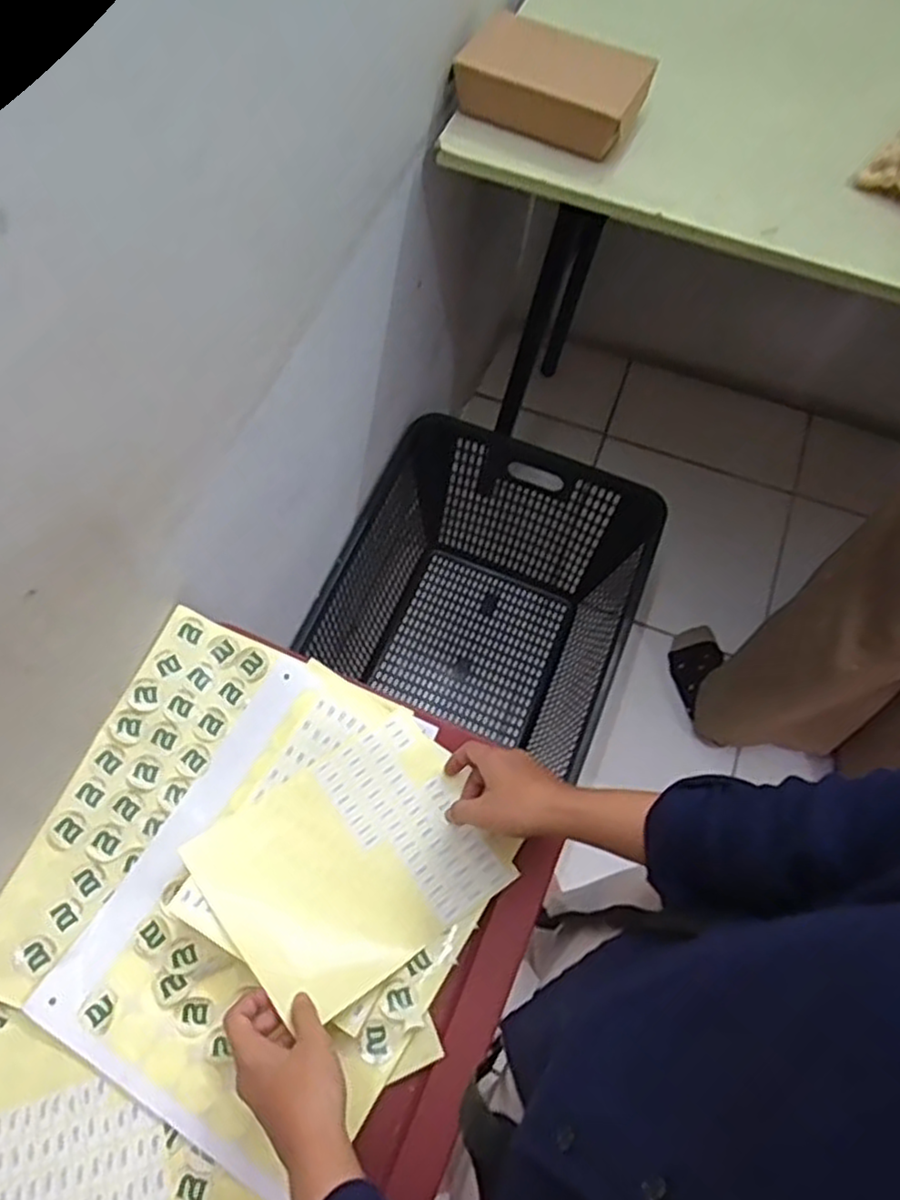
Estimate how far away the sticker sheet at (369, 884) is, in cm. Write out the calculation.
Edges: (228, 942), (457, 777)
Physical size ~ 22.1 cm
Apparent size = sqrt((457 - 228)**2 + (942 - 777)**2) = 282 px
Focal length ~ 720 px
Depth = focal length * physical size / apparent size = 720 * 22.1 / 282 = 56.4 cm
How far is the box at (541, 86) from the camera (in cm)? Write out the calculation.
Edges: (455, 55), (637, 116)
Physical size ~ 19.6 cm
Apparent size = sqrt((637 - 455)**2 + (116 - 55)**2) = 192 px
Depth = focal length * physical size / apparent size = 720 * 19.6 / 192 = 73.5 cm
